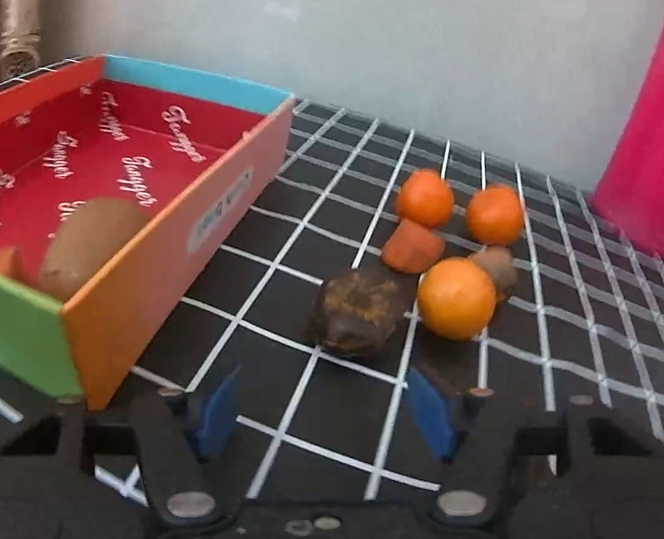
(1) How much extra distance from the camera does the point at (348, 29) have compared with the bigger orange near (458, 297)?
Solution: 25.8 cm
(2) How much extra distance from the camera does the table near (616, 337) have compared with the box near (166, 240)?
Solution: 9.5 cm
(3) How much extra distance from the camera does the point at (238, 247) have compared with the brown kiwi near (93, 246)?
Solution: 9.6 cm
(4) How much extra distance from the camera does the point at (9, 9) have compared with the point at (434, 221)?
Solution: 15.0 cm
(5) Which is nearer in depth, the point at (58, 145) or the point at (49, 374)?
Solution: the point at (49, 374)
(6) Camera distance of the point at (512, 139)?
Solution: 48.2 cm
(7) Estimate, in the real 3D scene, the distance from the brown kiwi near (93, 246) to the box near (166, 240).
Solution: 2.9 cm
